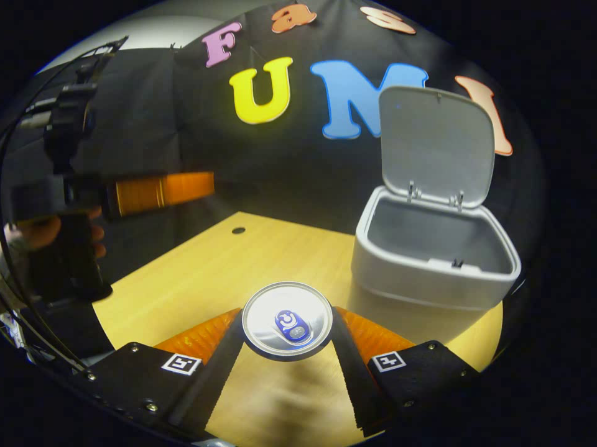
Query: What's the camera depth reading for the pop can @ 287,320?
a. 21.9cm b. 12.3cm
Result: b. 12.3cm
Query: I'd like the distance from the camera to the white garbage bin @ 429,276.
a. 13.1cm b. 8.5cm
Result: a. 13.1cm
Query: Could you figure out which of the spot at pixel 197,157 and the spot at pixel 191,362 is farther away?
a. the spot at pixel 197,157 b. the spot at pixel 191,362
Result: a. the spot at pixel 197,157
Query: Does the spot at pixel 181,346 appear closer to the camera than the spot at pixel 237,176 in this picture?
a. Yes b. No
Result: a. Yes
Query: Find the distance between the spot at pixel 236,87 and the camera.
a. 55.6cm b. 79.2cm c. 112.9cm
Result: a. 55.6cm
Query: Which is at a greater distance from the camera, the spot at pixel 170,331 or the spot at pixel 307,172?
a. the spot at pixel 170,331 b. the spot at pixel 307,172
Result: b. the spot at pixel 307,172
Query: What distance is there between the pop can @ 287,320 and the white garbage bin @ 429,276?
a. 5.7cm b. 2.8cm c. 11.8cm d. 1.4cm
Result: c. 11.8cm
